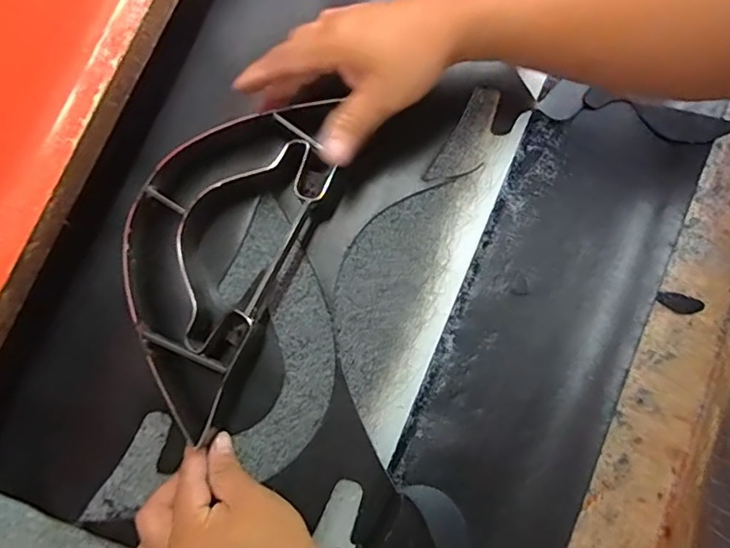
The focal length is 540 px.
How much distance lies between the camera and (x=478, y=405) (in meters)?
0.406

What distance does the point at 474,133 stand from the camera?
1.336 feet

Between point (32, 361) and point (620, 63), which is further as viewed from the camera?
point (32, 361)

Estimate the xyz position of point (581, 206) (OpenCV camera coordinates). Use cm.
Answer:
(17.5, -5.5, 42.3)

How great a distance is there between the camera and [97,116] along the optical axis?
1.227 feet

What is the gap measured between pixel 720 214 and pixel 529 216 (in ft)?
0.476

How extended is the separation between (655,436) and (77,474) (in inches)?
16.31

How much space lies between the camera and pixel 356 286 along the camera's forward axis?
397 mm

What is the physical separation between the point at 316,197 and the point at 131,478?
0.773ft

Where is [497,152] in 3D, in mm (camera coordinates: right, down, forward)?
(101, -92, 404)

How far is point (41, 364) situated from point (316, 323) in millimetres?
204

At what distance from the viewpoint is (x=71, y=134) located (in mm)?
363

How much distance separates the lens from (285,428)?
0.385 m

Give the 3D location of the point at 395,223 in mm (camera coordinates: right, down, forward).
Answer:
(24, -38, 403)

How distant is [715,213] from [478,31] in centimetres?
23.6

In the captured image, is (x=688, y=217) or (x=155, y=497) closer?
(x=155, y=497)

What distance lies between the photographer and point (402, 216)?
1.325ft

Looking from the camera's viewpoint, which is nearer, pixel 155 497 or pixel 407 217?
pixel 155 497

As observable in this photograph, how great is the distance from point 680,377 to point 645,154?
0.582 feet

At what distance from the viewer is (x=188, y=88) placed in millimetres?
459

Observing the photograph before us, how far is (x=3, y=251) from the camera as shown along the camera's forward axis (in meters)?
0.355
